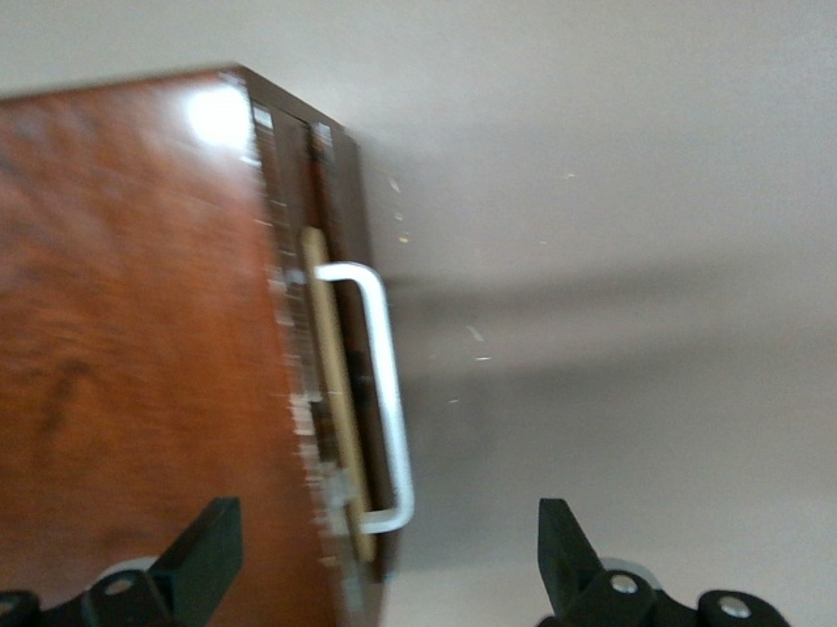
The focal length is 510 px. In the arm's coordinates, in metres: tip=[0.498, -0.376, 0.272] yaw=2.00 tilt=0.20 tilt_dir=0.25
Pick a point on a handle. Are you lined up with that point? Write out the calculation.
Handle: pixel (382, 521)
Where the gripper would land: (421, 300)
Offset right in the picture ≈ -0.019 m
Offset up in the picture ≈ -0.094 m
Picture right, in the arm's axes = (cos(yaw), sin(yaw)) = (cos(2.00), sin(2.00)) = (-0.416, 0.909)
Picture up, in the arm's axes = (-sin(yaw), cos(yaw)) = (-0.909, -0.416)
Move = offset right × picture right + offset up × picture up = -0.019 × (-0.416, 0.909) + (-0.094) × (-0.909, -0.416) = (0.093, 0.022) m
Goal = tip + move = (0.498, -0.376) + (0.093, 0.022) = (0.591, -0.354) m
Distance to move = √(0.093² + 0.022²) = 0.096 m
Lined up (within 0.02 m)? 0.096 ≥ 0.02, so no
